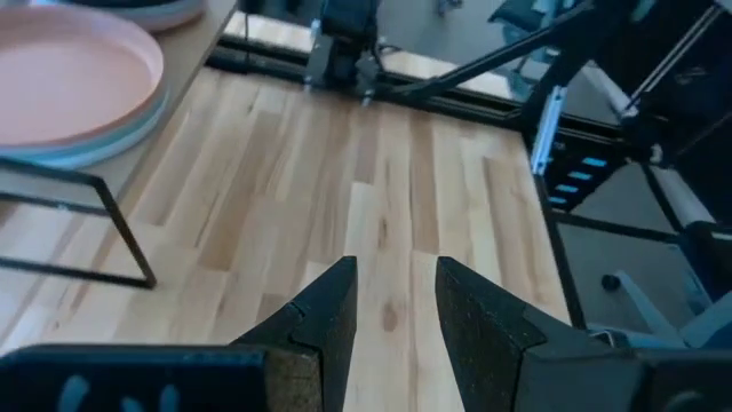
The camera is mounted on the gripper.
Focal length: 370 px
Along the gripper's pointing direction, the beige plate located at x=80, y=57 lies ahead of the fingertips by 11.3 inches.
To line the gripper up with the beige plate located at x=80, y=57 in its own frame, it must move 2.8 inches up.
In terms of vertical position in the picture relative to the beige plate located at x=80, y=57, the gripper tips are further down.
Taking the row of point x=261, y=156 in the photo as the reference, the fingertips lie below it.
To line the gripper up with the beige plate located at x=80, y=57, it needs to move 11.4 inches to the left.
